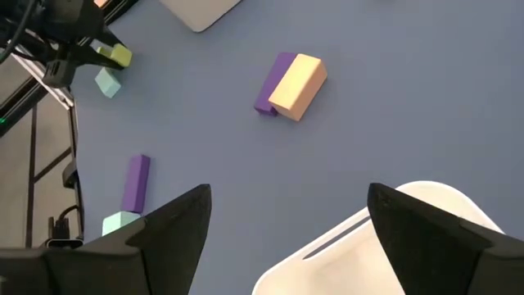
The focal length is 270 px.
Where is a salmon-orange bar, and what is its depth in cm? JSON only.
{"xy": [303, 80], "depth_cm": 26.3}
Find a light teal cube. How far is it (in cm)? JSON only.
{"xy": [120, 218], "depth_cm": 30.8}
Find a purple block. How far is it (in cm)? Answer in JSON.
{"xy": [264, 107], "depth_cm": 28.6}
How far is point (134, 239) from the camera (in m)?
0.06
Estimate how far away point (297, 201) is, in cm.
25.3
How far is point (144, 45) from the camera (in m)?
0.46
